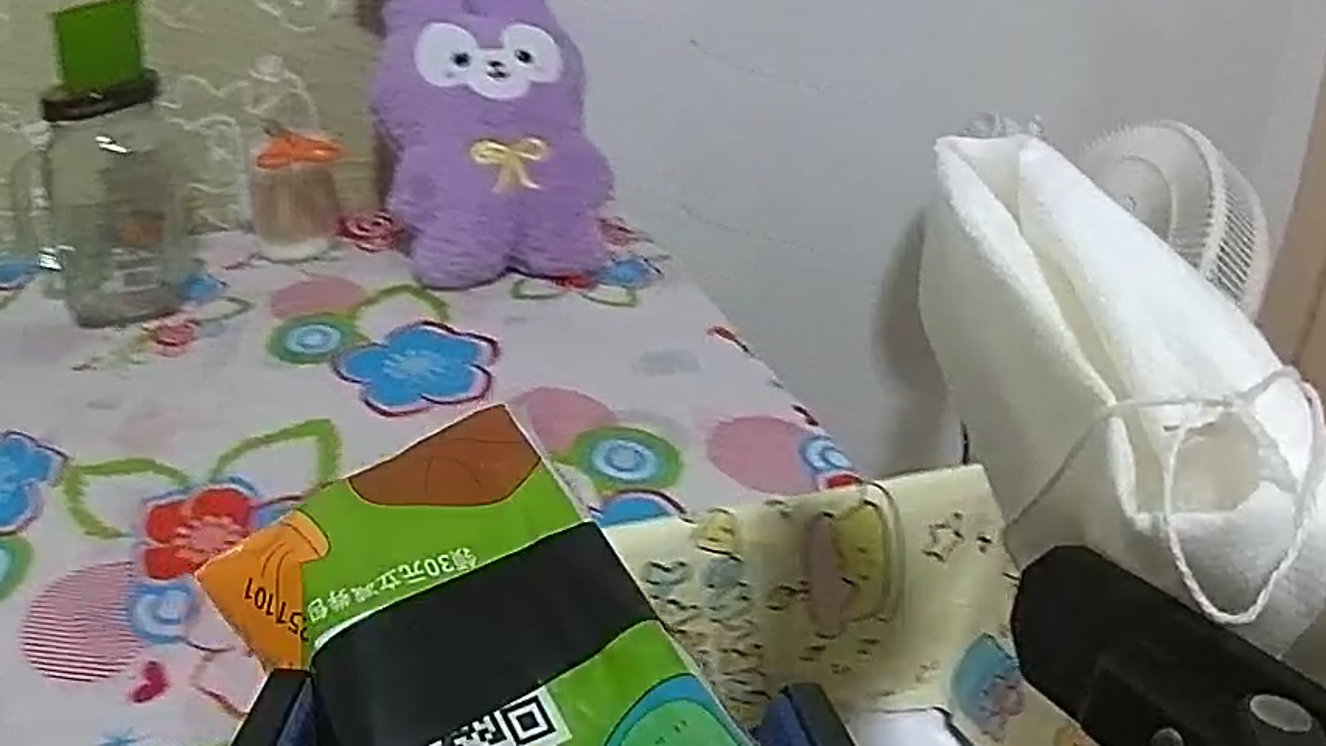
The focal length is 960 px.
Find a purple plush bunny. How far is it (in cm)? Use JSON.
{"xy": [490, 135], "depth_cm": 53.5}
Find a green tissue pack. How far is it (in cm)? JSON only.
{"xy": [512, 729], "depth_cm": 10.4}
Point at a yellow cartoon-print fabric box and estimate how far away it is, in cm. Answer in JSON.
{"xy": [857, 574], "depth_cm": 23.9}
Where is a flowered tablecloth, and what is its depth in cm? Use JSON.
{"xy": [31, 481], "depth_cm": 39.1}
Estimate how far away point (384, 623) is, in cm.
11.2
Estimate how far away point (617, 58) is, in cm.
65.4
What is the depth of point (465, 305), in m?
0.54
